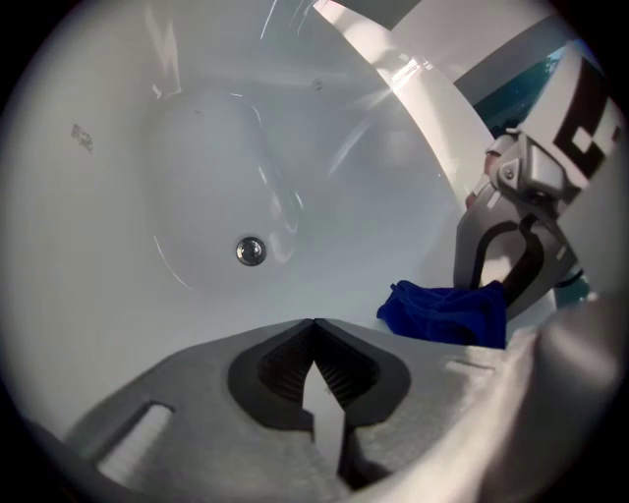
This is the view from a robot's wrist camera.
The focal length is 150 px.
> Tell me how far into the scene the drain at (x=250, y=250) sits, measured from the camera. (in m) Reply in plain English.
The depth of the drain at (x=250, y=250) is 0.332 metres.
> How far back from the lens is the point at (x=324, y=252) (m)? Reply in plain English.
Looking through the camera, the point at (x=324, y=252) is about 0.335 metres away.
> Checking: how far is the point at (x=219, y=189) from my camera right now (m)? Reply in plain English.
The point at (x=219, y=189) lies at roughly 0.320 metres from the camera.
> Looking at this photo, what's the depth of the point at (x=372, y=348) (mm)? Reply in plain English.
From the lens, the point at (x=372, y=348) is about 61 millimetres away.
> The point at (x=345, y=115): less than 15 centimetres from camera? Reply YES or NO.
NO
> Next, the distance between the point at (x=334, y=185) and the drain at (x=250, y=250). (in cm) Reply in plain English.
The vector from the point at (x=334, y=185) to the drain at (x=250, y=250) has a length of 24.7 centimetres.
